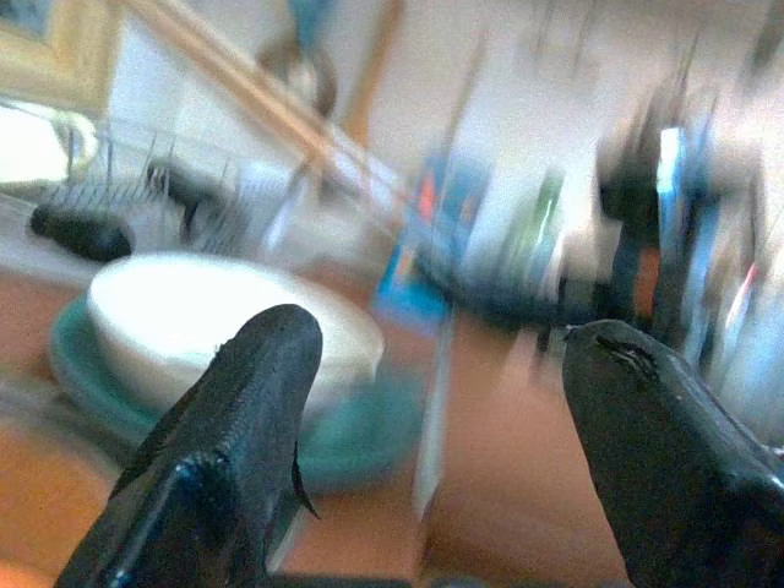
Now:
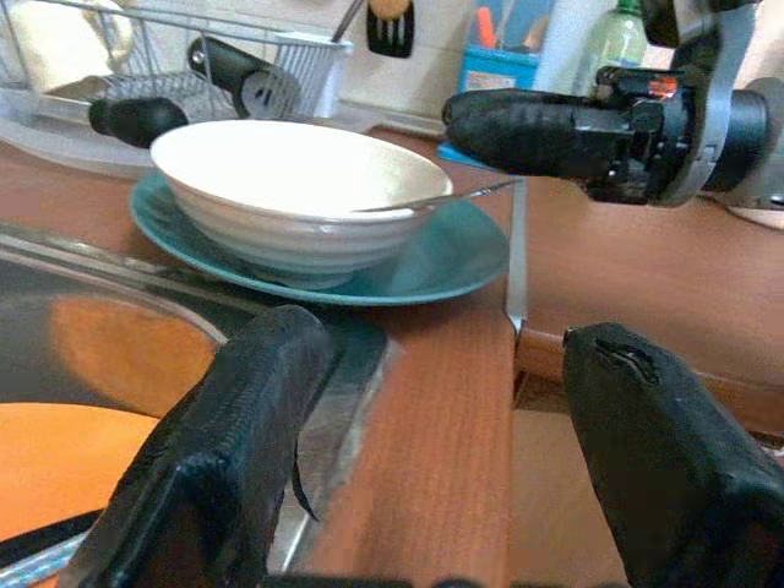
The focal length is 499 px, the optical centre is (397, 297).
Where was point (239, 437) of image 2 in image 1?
on the gripper
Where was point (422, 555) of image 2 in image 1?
out of view
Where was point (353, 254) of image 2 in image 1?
hidden
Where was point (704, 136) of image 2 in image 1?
hidden
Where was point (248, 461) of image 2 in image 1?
on the gripper
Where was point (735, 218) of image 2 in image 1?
hidden
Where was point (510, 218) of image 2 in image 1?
[432, 372]
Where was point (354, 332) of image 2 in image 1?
hidden
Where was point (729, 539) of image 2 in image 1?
on the gripper
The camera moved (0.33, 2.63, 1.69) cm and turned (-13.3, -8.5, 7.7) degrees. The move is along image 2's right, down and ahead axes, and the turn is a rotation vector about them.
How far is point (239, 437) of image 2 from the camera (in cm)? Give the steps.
Same point in image 1: it moves with the camera, so can't triangulate
Depth by eye ≈ 6.2 cm
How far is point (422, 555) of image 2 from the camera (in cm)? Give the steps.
Same point in image 1: out of view, so can't triangulate
Depth by eye ≈ 16.8 cm
